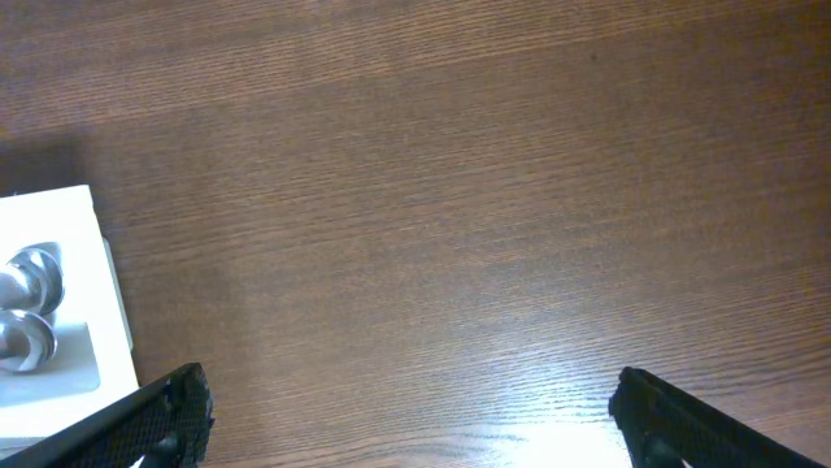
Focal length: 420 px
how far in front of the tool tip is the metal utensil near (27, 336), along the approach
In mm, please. 127
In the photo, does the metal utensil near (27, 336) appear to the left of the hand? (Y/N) Y.
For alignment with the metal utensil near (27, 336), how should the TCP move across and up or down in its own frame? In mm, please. left: 229 / down: 88
